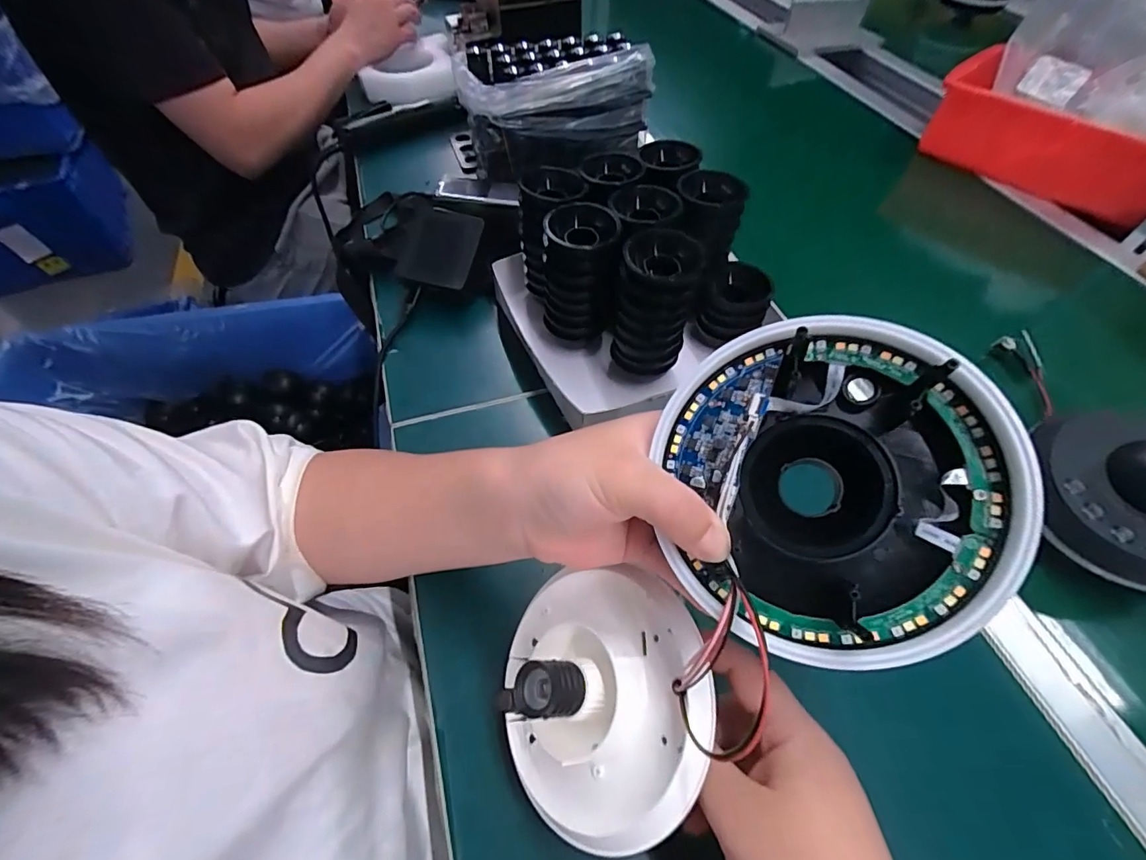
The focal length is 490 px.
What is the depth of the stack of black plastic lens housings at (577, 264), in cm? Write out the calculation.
Edge pixels: (582, 202), (582, 343)
Actual span: about 11.9 cm
Span in pixels = 343 - 202 = 141 px
Depth = focal length * actual span / span in pixels = 490 * 11.9 / 141 = 41.4 cm
